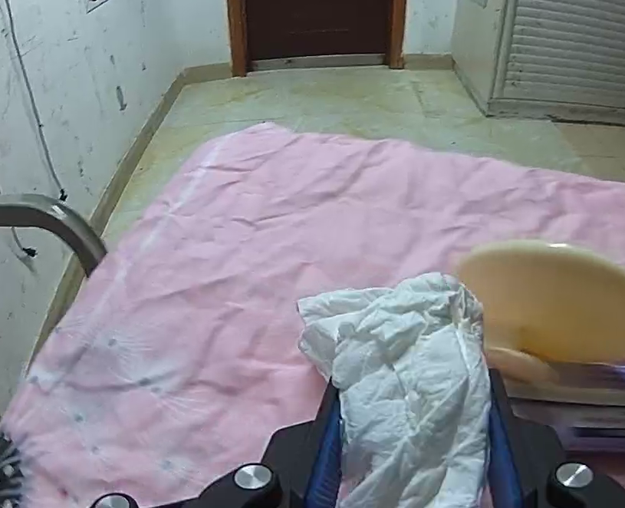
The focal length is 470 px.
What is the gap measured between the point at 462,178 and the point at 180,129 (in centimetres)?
192.9

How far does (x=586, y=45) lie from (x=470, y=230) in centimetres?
197.0

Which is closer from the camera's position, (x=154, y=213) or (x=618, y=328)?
(x=618, y=328)

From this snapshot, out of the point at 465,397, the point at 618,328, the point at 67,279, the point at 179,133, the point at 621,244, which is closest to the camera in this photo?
the point at 465,397

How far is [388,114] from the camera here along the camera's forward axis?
193.3 centimetres

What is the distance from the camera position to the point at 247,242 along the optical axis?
220 mm

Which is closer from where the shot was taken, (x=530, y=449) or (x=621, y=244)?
(x=530, y=449)

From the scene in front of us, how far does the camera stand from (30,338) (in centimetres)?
103.5

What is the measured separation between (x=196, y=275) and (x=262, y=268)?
0.100 ft

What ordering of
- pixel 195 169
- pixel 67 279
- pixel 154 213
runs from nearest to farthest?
1. pixel 154 213
2. pixel 195 169
3. pixel 67 279

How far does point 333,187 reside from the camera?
0.808 feet

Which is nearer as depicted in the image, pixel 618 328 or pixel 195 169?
pixel 618 328

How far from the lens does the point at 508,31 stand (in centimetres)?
162.3

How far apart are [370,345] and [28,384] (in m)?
0.154

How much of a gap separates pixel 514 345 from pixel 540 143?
1854 mm

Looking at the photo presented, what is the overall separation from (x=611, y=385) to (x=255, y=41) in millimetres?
2511

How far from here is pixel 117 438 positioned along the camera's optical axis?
15.2 cm

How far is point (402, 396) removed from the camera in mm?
102

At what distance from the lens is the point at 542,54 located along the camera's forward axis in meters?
1.683

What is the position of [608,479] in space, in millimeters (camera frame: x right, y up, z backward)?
(48, -39, -61)

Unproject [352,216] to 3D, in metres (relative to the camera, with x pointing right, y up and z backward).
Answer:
(0.019, 0.018, -0.229)

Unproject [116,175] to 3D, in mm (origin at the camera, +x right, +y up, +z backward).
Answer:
(-730, 285, -1610)

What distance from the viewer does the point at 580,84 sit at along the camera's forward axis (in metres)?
1.752
